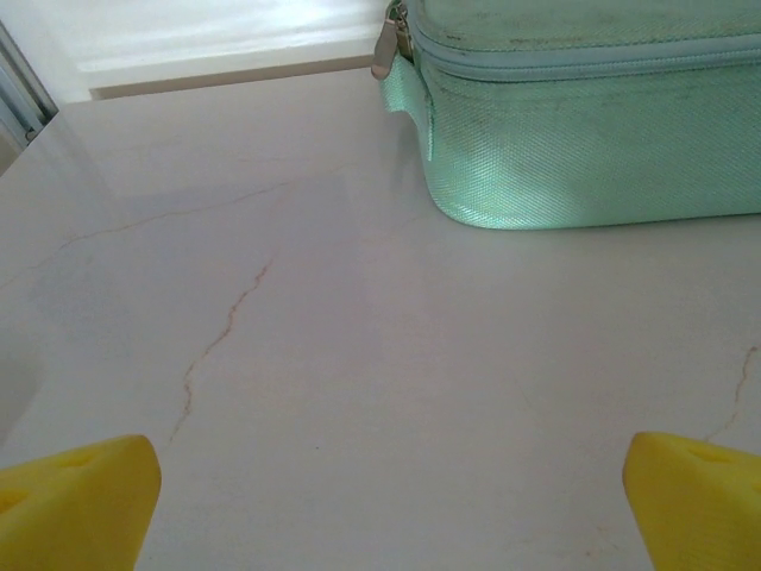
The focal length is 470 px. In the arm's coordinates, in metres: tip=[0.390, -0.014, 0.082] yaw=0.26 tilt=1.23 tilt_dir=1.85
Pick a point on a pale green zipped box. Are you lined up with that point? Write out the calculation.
Pale green zipped box: at (595, 119)
Where the gripper would land if lowered vertically: (407, 555)
Error right in the picture ≈ 0.085 m
Error up in the picture ≈ 0.137 m
Picture right, in the arm's axes = (cos(yaw), sin(yaw)) = (cos(0.26), sin(0.26)) = (0.966, 0.257)
Picture up, in the arm's axes = (-sin(yaw), cos(yaw)) = (-0.257, 0.966)
Move = error right × picture right + error up × picture up = 0.085 × (0.966, 0.257) + 0.137 × (-0.257, 0.966) = (0.047, 0.154) m
Goal = tip + move = (0.390, -0.014) + (0.047, 0.154) = (0.437, 0.140) m
Length of the move = √(0.047² + 0.154²) = 0.161 m
Lined up (within 0.02 m)? 0.161 ≥ 0.02, so no
